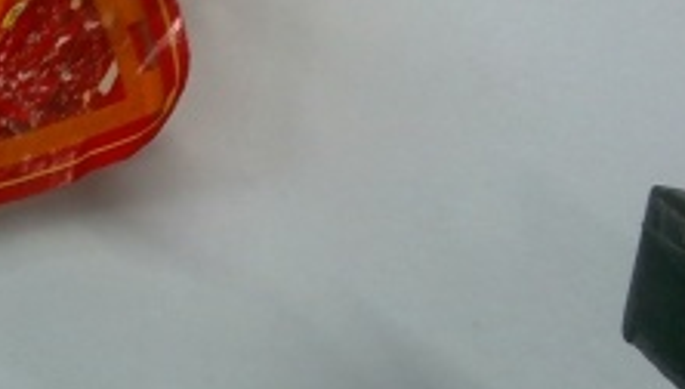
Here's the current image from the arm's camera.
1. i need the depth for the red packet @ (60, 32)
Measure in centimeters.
Roughly 13.1 centimeters.
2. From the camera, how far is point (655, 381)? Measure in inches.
Somewhere near 5.8 inches.
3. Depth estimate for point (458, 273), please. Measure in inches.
Close to 6.1 inches.
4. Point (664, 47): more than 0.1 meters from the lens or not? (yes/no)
yes
